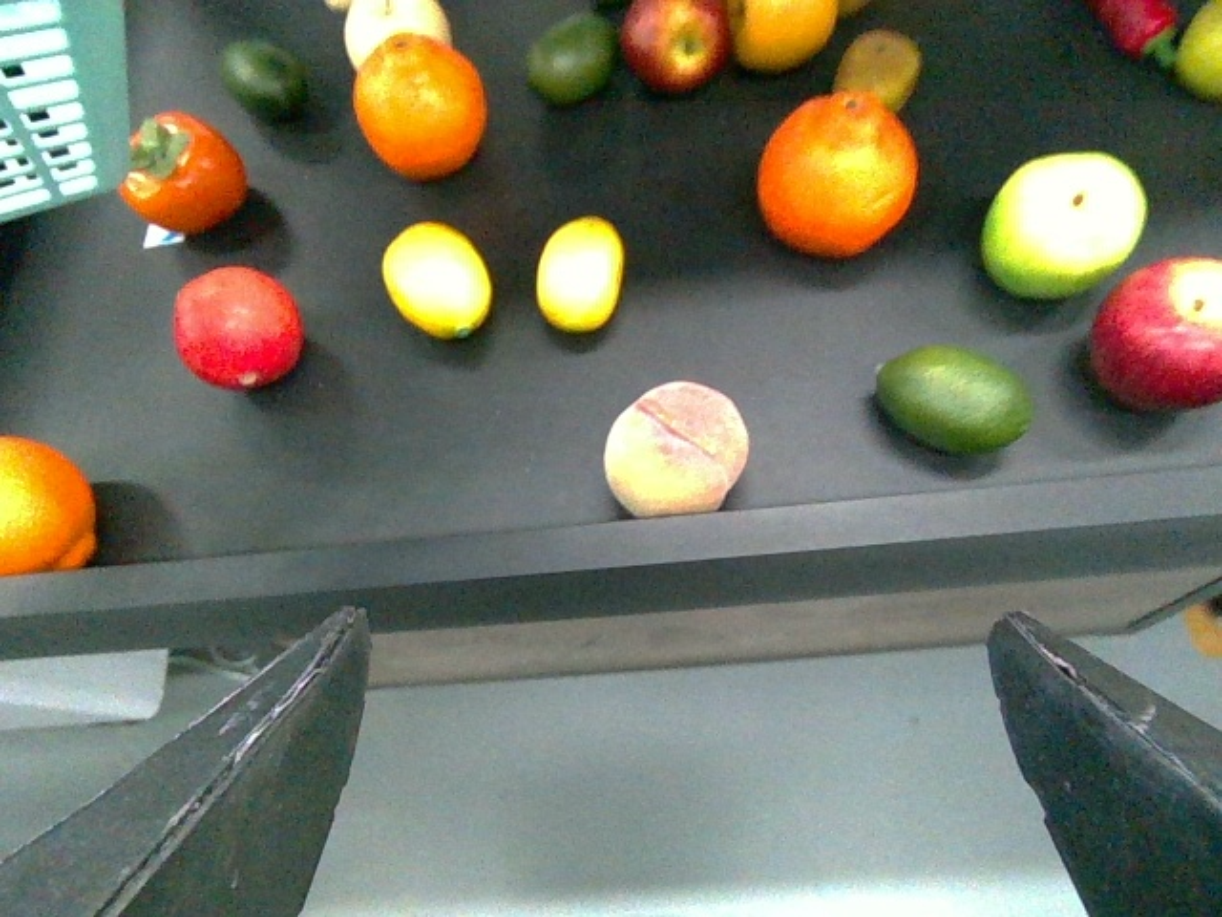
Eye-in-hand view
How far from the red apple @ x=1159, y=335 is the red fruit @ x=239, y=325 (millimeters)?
About 507 millimeters.

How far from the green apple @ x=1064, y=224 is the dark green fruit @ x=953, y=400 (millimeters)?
About 127 millimeters.

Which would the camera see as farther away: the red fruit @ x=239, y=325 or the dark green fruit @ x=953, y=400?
The red fruit.

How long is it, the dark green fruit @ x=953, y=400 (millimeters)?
About 80 millimeters.

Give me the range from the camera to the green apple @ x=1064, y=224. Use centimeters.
About 41.9 centimeters.

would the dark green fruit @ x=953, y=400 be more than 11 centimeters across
No.

